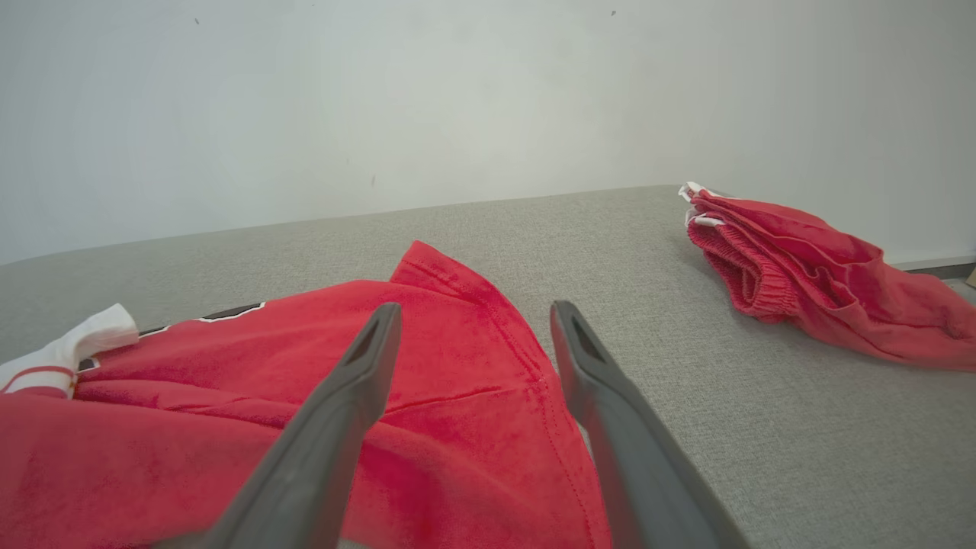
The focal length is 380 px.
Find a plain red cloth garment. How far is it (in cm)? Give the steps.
Location: (808, 277)
Edges: (809, 335), (844, 233)
Apparent span = sqrt((844 - 809)^2 + (335 - 233)^2) = 108 px
Actual span: about 6.3 cm
Depth = focal length * actual span / apparent span = 380 * 6.3 / 108 = 22.2 cm
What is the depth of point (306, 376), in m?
0.205
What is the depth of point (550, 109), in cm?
57.5
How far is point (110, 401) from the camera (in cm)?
18.7
